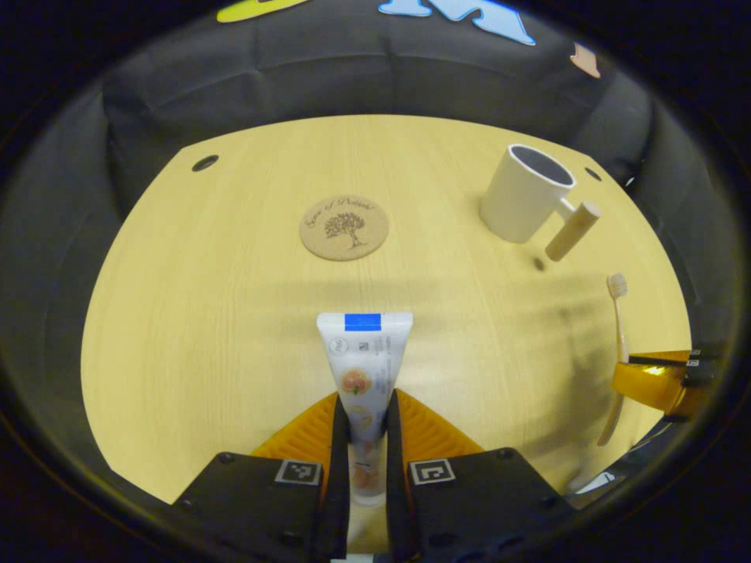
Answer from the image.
Measured across, the round cork coaster at (343, 225) comes to 10.3 centimetres.
The cup at (531, 184) is at a depth of 19.4 centimetres.
Of the round cork coaster at (343, 225) and the white toothpaste tube at (364, 338), the one in front from the camera's view is the white toothpaste tube.
